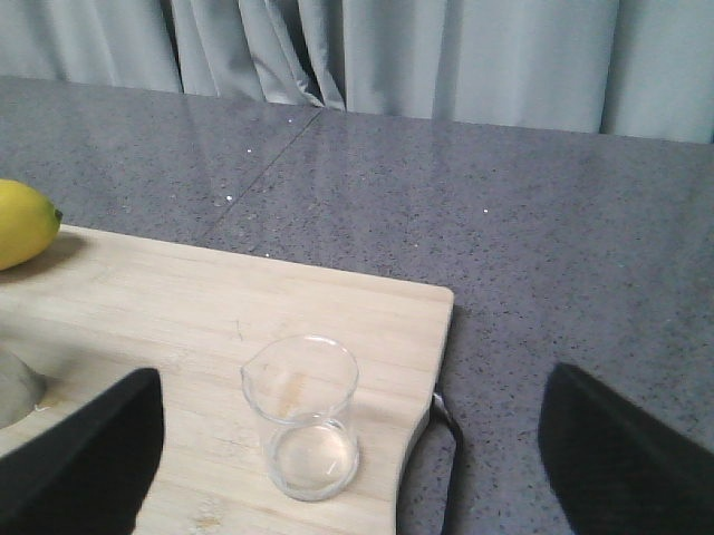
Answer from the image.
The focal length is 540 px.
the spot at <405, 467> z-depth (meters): 0.28
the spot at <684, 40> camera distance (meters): 0.53
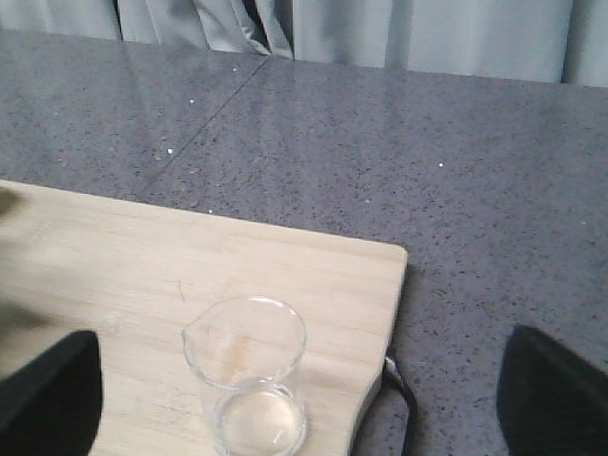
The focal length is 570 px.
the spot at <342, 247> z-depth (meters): 0.37
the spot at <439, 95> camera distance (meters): 0.58
